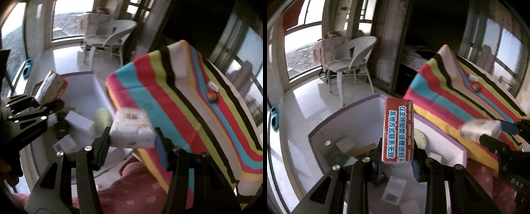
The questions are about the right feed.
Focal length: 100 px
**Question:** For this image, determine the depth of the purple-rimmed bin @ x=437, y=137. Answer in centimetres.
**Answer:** It's 23.8 cm away.

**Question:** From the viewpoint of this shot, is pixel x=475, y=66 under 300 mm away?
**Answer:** nope

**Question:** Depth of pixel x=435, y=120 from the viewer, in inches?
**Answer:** Approximately 9.2 in.

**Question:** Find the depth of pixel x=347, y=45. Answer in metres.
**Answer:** I'd estimate 1.040 m.

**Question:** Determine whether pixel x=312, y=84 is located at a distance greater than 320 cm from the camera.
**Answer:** nope

